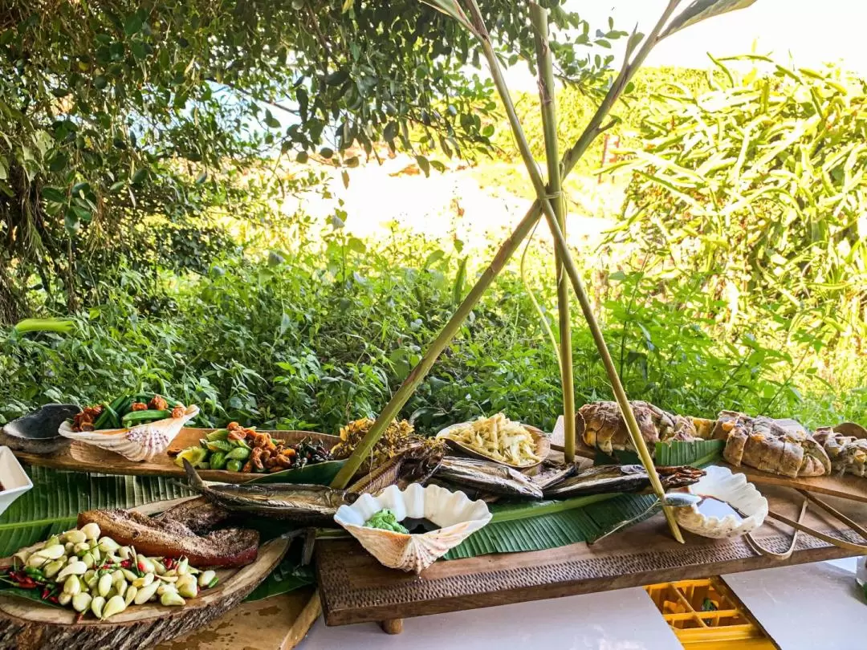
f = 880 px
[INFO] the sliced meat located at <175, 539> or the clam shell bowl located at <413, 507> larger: The sliced meat
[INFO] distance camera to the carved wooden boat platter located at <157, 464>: 1.5 m
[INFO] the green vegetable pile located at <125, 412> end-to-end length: 0.2 m
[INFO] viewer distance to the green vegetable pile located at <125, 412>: 1.5 m
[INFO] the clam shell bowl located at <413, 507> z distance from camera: 1.3 m
